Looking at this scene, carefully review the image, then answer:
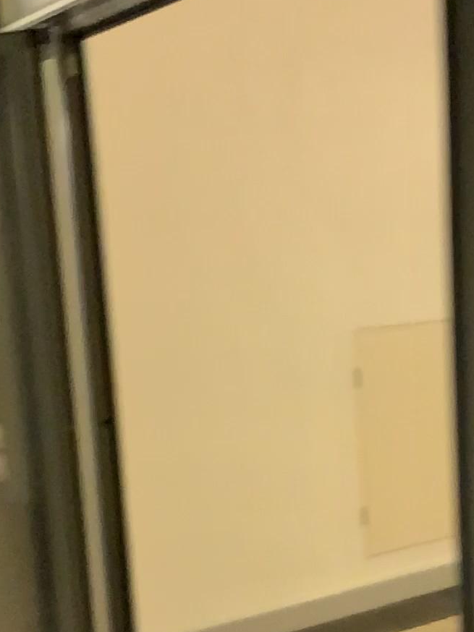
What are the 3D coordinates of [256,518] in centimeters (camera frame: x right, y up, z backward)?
(8, -82, -468)

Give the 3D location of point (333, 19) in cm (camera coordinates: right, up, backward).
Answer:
(39, 119, -488)

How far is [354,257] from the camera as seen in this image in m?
4.96

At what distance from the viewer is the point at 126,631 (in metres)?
3.28

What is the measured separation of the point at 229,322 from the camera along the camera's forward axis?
4.60 metres

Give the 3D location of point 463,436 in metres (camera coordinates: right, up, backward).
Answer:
(0.19, -0.10, -0.97)

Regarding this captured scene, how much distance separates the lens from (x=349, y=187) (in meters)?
4.93

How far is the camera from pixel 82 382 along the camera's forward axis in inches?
126

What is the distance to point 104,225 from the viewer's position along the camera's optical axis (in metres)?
4.31

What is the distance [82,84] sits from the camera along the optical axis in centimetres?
421

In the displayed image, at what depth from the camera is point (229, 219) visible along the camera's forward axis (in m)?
4.60

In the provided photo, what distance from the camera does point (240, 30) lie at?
182 inches
